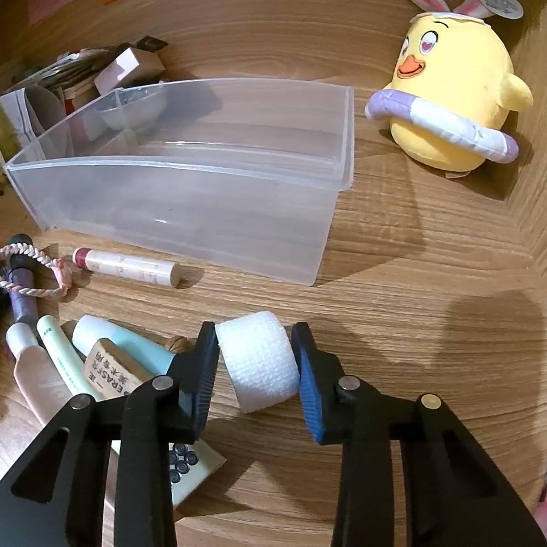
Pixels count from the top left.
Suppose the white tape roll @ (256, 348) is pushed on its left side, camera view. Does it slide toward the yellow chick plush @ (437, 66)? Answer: Yes
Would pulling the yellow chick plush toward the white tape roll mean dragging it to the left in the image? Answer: Yes
